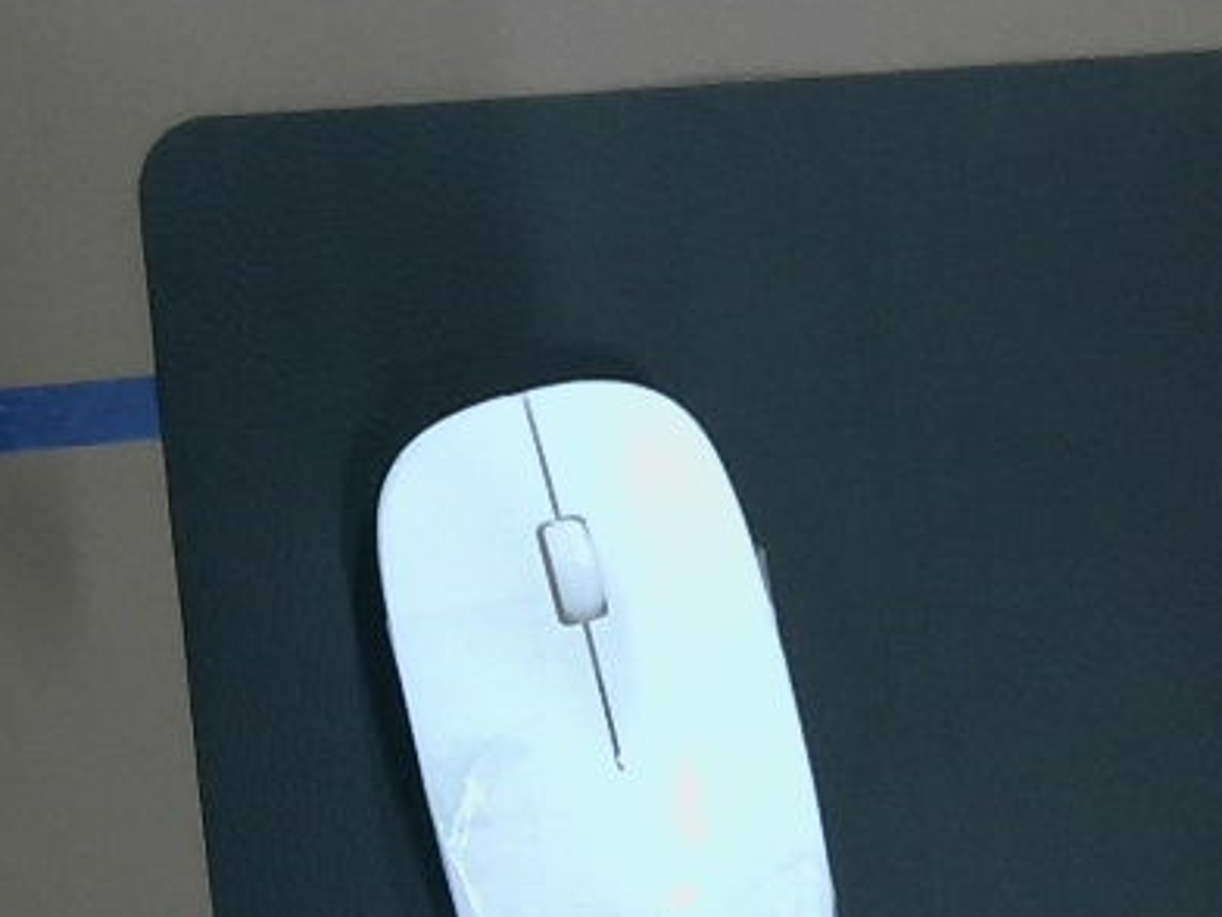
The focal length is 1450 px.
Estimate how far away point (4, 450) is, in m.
0.230
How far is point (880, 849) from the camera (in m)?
0.254
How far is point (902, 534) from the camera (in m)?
0.251
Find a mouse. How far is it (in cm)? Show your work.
Pixel: (603, 709)
Opposite edges: (419, 772), (793, 688)
Span in the image = √((793 − 419)² + (772 − 688)²) = 383 px
True span ≈ 6.3 cm
Depth = focal length × true span / span in the image = 1450 × 6.3 / 383 = 23.9 cm
